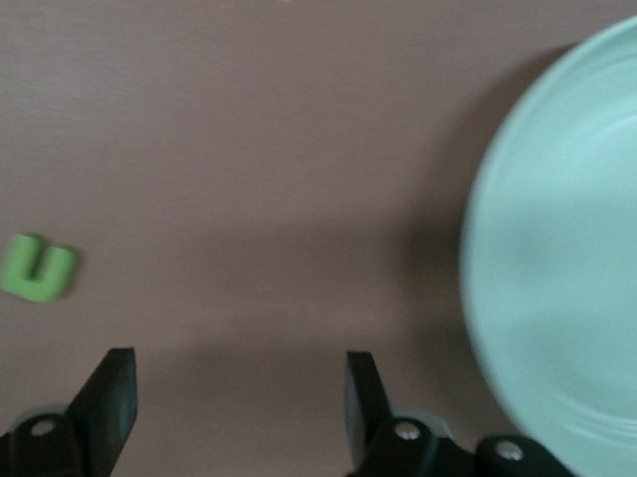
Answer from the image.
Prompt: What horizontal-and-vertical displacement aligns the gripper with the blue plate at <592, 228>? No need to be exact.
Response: 14 cm to the right, then 3 cm up

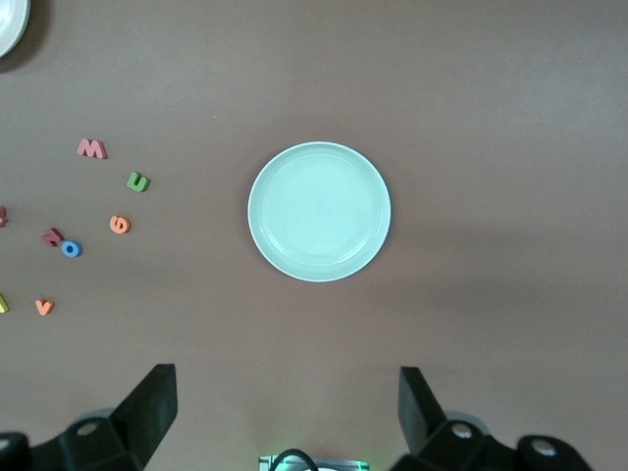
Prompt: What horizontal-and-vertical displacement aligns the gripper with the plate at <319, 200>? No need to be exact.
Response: 2 cm to the right, then 7 cm up

